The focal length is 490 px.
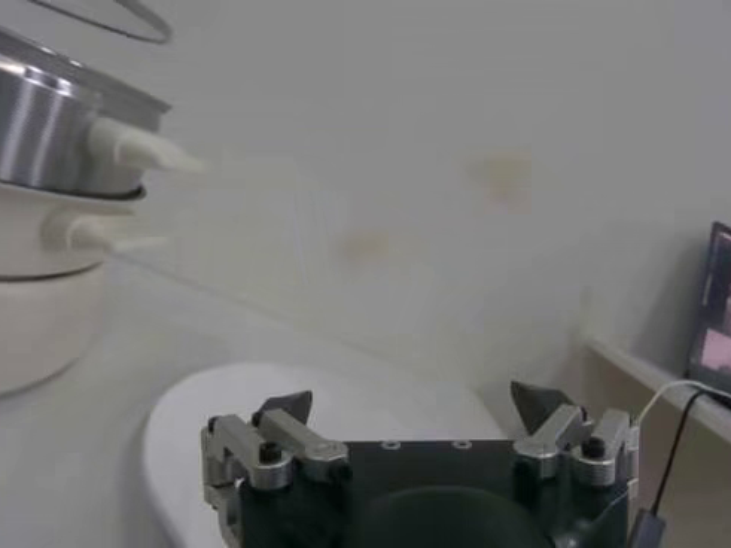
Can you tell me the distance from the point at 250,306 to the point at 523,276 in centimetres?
41.9

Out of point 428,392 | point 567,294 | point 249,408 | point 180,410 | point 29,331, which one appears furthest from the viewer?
point 567,294

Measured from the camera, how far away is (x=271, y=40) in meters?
0.674

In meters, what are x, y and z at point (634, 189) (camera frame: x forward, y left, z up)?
(0.755, -0.428, 0.133)

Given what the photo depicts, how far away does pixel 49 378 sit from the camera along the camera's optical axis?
0.380m

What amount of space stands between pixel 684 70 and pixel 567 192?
26.0 centimetres

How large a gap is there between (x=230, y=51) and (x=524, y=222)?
487 mm

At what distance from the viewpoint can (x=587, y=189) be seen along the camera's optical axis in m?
0.748

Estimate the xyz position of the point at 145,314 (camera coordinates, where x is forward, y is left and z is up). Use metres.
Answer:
(0.553, 0.243, -0.045)

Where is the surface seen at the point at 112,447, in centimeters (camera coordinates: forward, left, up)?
(33.5, 17.0, -11.7)

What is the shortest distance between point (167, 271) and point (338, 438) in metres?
0.391

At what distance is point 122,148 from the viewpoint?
303mm

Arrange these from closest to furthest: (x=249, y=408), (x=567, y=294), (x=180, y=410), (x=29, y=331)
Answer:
(x=29, y=331)
(x=180, y=410)
(x=249, y=408)
(x=567, y=294)

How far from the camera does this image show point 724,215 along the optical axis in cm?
77.4

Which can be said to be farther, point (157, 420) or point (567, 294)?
point (567, 294)

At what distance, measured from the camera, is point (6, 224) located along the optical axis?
278 mm

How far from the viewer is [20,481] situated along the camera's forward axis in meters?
0.280

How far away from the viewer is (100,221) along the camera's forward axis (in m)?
0.317

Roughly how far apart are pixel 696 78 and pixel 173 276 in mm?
842

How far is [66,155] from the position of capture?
0.290 meters

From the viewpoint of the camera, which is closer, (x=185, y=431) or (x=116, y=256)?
(x=185, y=431)

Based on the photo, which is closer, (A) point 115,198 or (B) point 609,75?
(A) point 115,198

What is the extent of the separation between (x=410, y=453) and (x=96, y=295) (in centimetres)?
32.1
